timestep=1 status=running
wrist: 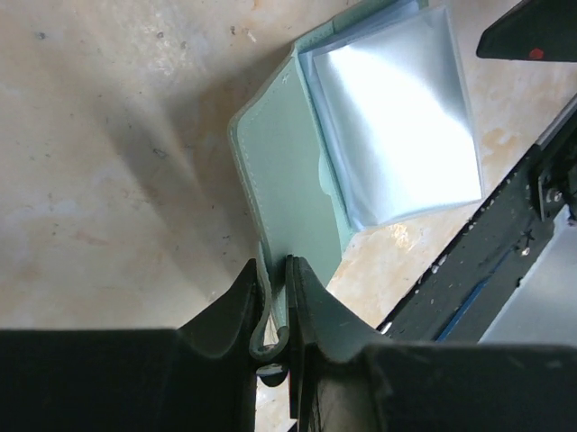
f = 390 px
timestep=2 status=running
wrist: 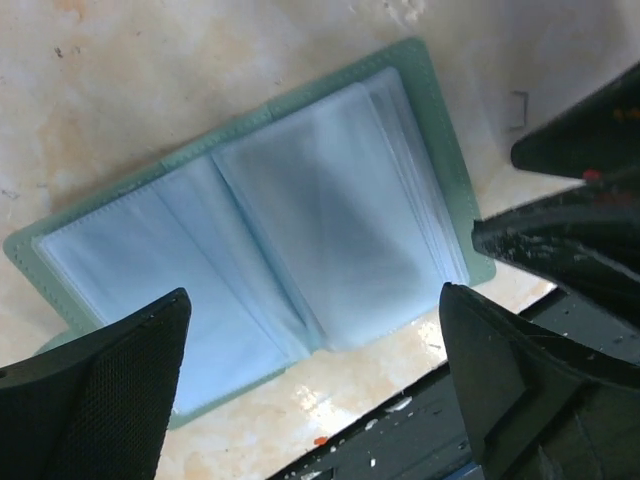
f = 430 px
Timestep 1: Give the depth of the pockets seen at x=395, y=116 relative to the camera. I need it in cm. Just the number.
17.4
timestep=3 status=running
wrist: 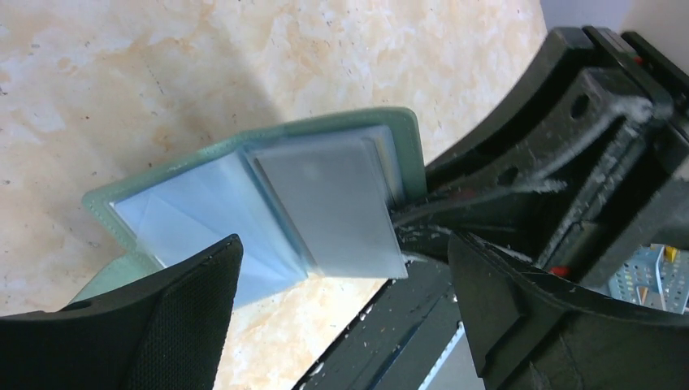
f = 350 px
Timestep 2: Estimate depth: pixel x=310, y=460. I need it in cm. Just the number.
22.4
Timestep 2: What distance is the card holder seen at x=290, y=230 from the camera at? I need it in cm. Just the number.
16.0
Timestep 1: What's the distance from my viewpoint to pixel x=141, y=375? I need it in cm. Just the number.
3.2
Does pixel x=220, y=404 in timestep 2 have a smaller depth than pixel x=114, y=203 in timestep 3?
no
